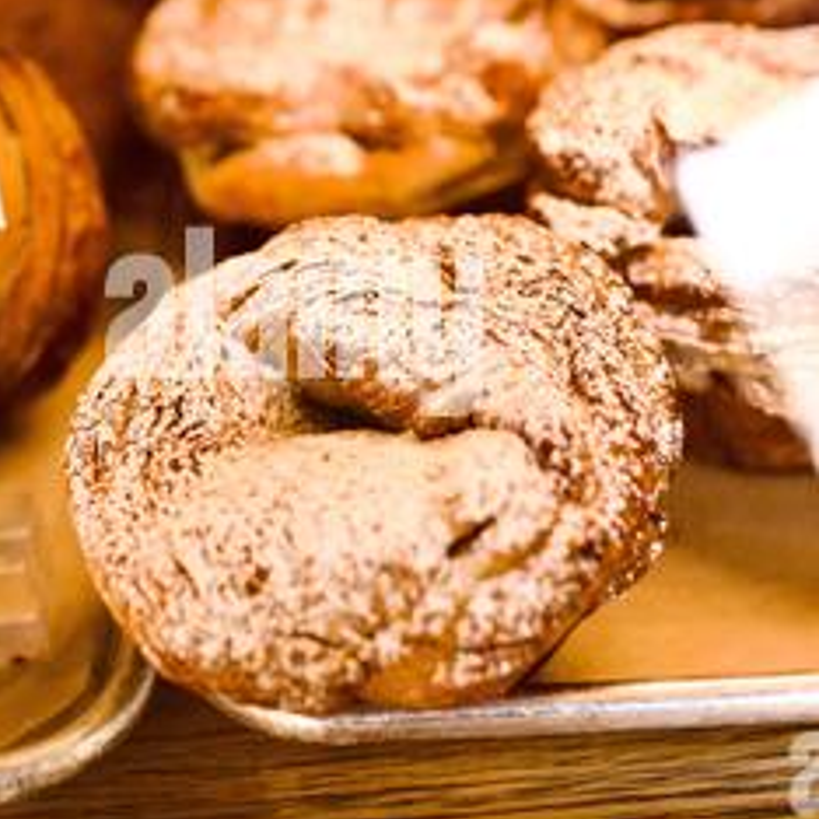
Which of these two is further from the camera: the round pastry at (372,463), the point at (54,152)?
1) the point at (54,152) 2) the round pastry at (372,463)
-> 1
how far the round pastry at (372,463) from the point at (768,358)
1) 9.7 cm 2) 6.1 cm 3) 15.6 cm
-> 1
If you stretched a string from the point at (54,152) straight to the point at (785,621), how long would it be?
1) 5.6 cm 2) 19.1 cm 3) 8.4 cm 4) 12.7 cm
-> 2
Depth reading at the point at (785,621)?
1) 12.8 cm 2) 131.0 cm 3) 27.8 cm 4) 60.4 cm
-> 4
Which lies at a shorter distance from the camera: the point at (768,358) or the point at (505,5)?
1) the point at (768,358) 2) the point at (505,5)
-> 1
